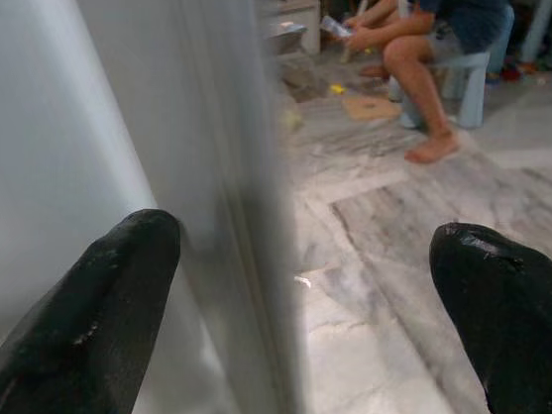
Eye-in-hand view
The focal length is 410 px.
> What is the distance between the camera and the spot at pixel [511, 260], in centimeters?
7.3
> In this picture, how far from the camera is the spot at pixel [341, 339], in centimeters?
91.0
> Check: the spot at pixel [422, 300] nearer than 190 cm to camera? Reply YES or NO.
YES
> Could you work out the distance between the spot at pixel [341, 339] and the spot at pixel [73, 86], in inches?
35.6
